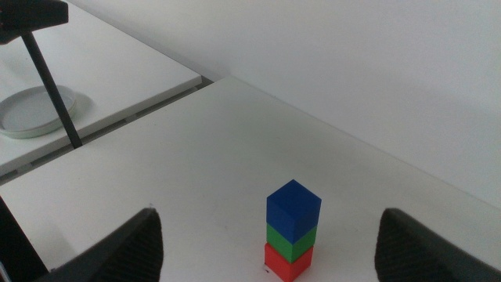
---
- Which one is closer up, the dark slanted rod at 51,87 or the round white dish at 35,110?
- the dark slanted rod
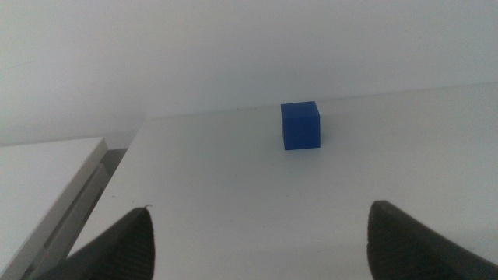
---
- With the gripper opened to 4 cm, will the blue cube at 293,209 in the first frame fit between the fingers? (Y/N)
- N
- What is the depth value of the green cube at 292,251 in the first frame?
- 46.8 cm
